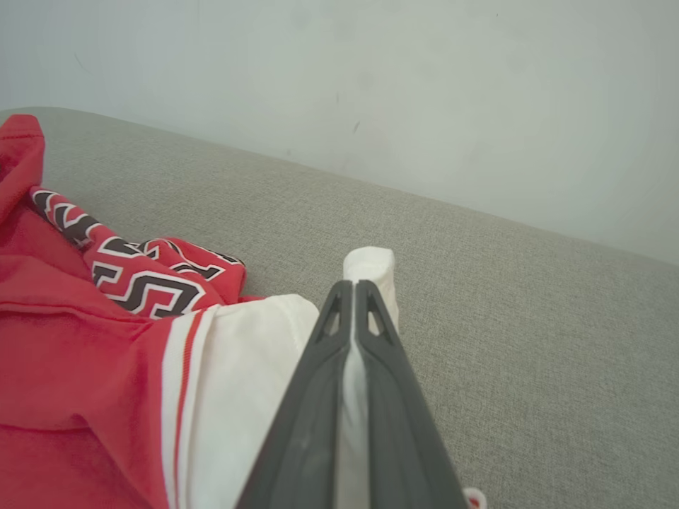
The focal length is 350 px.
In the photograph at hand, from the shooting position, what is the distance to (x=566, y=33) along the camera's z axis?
352 mm

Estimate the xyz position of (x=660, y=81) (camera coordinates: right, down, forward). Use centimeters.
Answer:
(34.8, -18.8, 33.8)

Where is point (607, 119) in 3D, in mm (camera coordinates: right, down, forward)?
(314, -159, 378)

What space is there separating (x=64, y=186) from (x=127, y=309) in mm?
222

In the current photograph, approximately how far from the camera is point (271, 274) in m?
0.238

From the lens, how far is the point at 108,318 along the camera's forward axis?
6.11 inches

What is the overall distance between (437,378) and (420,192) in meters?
0.387

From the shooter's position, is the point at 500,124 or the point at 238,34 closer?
the point at 500,124

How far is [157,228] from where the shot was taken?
270mm

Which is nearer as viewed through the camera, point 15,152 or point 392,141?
point 15,152

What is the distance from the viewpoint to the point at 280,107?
1.788 feet

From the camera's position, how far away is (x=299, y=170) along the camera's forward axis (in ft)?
1.296

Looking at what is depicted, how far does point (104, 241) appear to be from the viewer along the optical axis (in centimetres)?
17.5

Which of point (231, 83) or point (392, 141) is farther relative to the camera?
point (231, 83)

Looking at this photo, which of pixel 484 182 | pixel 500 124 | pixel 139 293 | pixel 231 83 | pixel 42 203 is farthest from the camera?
pixel 231 83

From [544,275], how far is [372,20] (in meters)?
0.370

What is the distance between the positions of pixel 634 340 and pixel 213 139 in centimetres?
65.0

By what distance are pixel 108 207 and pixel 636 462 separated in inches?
15.12

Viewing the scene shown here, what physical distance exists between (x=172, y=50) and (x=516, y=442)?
0.679 m

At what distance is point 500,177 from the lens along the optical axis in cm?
46.6

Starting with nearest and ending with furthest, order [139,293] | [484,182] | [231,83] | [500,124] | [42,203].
[139,293]
[42,203]
[500,124]
[484,182]
[231,83]

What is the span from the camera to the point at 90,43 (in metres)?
0.623

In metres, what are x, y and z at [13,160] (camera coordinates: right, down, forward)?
(-0.202, -0.059, 0.219)
